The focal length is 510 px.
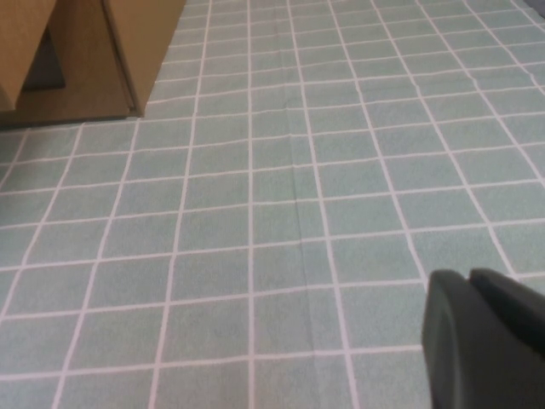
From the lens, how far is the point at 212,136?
42.7 cm

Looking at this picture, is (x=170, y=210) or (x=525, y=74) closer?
(x=170, y=210)

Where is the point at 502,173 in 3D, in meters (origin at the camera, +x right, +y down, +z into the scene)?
(0.162, -0.029, 0.353)

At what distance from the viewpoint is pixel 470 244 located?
30.6 centimetres

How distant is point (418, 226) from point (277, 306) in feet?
0.348

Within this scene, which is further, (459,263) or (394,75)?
(394,75)

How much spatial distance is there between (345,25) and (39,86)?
326mm

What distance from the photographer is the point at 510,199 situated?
333mm

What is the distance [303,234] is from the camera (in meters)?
0.326

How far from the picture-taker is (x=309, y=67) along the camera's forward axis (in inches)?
19.89

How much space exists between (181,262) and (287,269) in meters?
0.066

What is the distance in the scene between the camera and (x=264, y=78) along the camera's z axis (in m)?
0.497

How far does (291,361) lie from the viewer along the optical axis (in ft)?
0.843

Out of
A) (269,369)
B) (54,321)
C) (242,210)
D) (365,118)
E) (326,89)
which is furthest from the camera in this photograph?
(326,89)

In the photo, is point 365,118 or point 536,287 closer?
point 536,287

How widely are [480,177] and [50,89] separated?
0.350m

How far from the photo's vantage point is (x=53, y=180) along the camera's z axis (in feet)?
1.310

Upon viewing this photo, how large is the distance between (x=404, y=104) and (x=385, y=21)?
0.594 feet

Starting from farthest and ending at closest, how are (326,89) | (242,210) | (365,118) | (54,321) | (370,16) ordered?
(370,16), (326,89), (365,118), (242,210), (54,321)

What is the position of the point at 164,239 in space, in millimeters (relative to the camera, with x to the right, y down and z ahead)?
(-65, 15, 336)

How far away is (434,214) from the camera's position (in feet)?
1.079

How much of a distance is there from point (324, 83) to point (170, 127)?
14.8 centimetres

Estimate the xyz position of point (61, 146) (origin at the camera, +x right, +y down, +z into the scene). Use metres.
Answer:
(-0.171, -0.058, 0.436)
